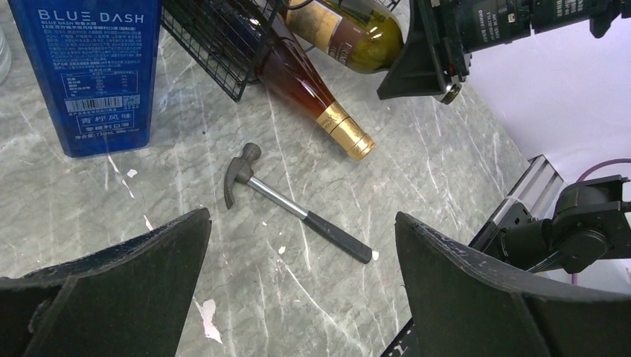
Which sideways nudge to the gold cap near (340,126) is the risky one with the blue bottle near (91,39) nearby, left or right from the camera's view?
left
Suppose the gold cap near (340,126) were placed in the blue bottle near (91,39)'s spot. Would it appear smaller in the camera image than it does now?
no
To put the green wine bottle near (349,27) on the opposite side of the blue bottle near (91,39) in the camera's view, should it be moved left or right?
left
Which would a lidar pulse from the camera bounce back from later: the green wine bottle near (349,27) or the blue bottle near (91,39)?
the green wine bottle
